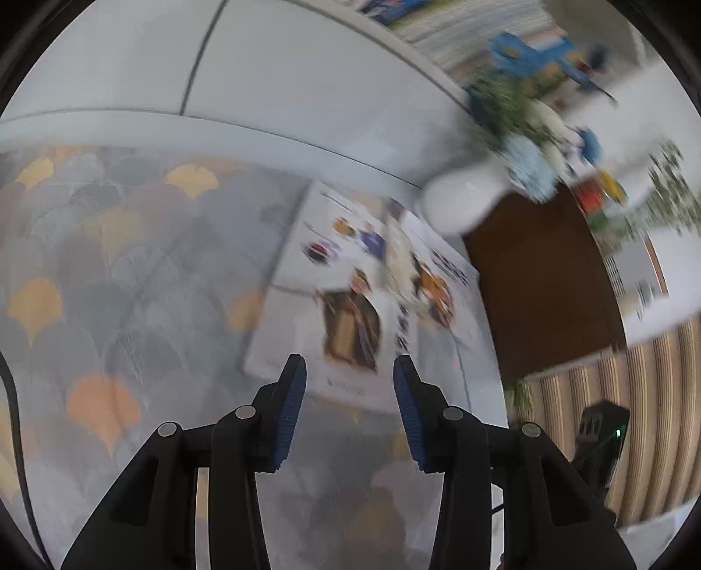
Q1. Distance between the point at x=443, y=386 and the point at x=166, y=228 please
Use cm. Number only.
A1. 31.0

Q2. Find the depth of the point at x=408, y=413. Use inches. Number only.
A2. 3.5

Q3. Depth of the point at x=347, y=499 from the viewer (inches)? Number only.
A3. 6.7

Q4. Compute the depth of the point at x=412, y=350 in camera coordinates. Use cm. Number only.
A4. 26.7

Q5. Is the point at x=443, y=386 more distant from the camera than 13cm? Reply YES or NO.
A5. YES

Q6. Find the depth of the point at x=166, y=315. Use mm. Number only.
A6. 149

